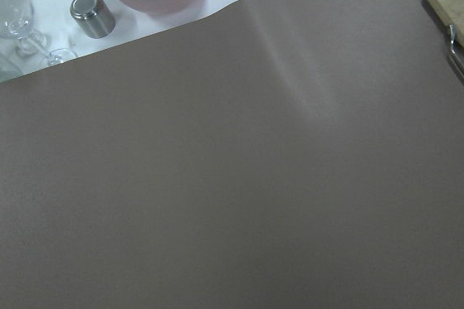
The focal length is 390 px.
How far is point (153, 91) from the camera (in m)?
0.49
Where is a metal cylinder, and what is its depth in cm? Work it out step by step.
Pixel: (90, 12)
Opposite edges: (80, 25), (105, 5)
Apparent span = √((105 − 80)² + (25 − 5)²) = 32 px
Actual span ≈ 5.3 cm
Depth = focal length × actual span / apparent span = 390 × 5.3 / 32 = 64.6 cm
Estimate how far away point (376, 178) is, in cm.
41.5
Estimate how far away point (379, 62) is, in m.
0.47
